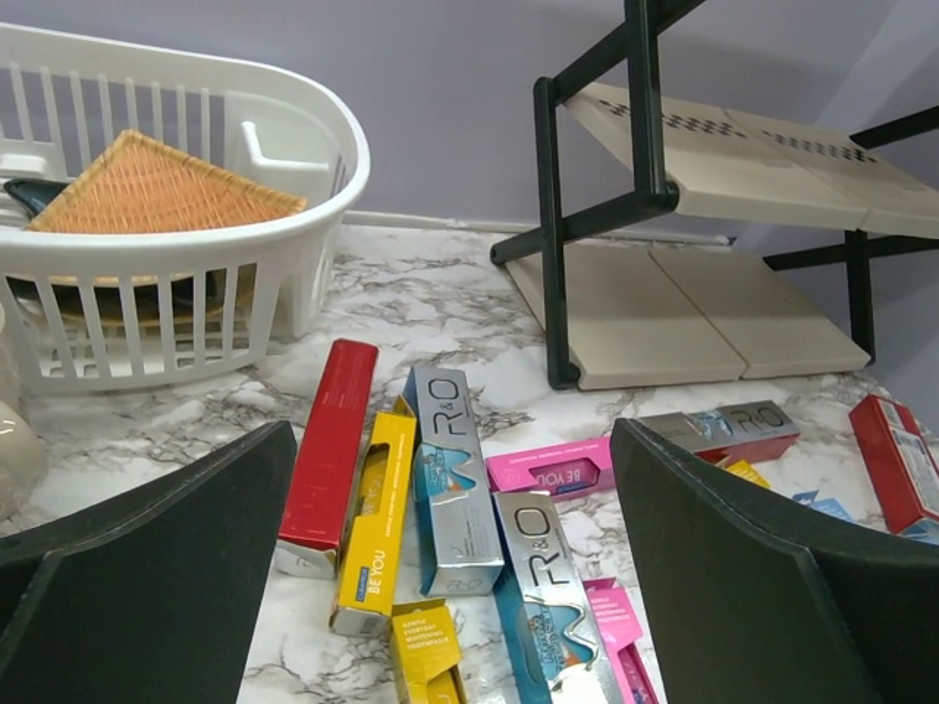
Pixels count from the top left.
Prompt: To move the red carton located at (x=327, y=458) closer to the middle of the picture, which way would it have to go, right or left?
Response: Right

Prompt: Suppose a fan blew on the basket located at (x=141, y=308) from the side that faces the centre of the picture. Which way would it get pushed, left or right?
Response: Left

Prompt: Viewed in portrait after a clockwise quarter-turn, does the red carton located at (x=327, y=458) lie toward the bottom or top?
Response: Top

